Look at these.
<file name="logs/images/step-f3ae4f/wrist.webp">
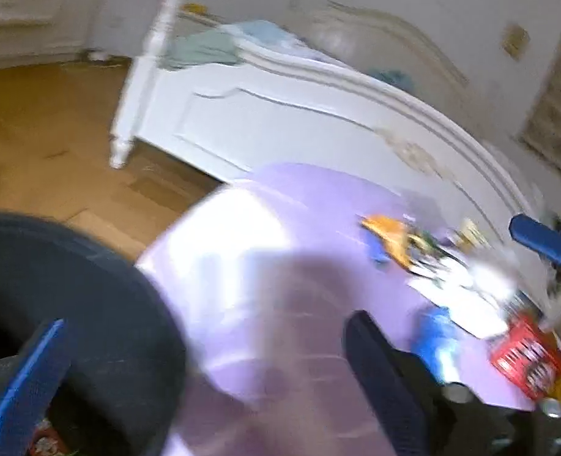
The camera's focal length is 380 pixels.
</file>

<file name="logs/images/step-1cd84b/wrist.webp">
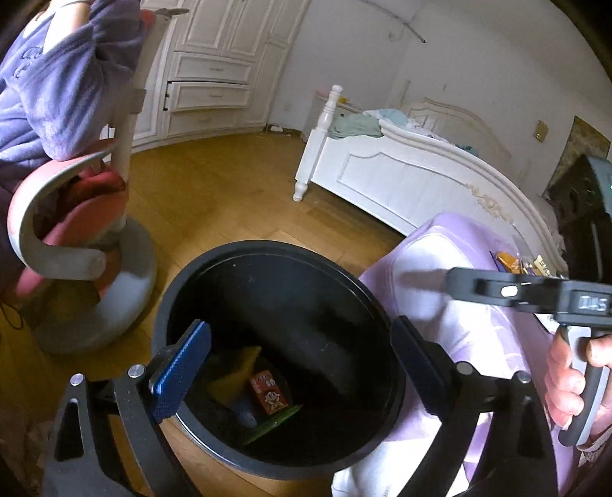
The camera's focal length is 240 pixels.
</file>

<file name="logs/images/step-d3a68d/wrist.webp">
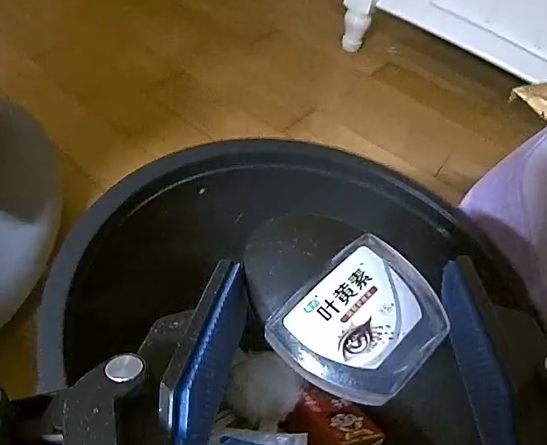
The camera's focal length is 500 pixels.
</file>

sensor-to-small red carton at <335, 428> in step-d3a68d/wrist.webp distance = 423 millimeters.
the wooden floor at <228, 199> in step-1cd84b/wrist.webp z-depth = 1220 millimeters.
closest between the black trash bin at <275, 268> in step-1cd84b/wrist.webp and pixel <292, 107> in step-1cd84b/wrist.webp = The black trash bin at <275, 268> in step-1cd84b/wrist.webp.
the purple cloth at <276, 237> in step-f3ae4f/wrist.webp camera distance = 299 millimeters.
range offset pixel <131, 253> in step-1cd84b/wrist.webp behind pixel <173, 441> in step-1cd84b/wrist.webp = 233 millimeters.
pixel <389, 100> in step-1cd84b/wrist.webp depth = 2555 millimeters.
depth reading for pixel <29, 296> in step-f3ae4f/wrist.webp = 358 millimeters.
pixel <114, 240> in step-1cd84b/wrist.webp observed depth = 587 millimeters.
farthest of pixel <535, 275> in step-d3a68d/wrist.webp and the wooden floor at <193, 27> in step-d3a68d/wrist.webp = The wooden floor at <193, 27> in step-d3a68d/wrist.webp.
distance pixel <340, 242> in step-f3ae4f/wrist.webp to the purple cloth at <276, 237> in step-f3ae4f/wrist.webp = 83 millimeters.
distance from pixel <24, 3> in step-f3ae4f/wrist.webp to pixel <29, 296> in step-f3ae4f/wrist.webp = 2043 millimeters.
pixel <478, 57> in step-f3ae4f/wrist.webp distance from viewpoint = 2694 millimeters.
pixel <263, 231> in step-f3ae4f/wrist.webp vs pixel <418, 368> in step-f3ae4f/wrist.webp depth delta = 209 millimeters.
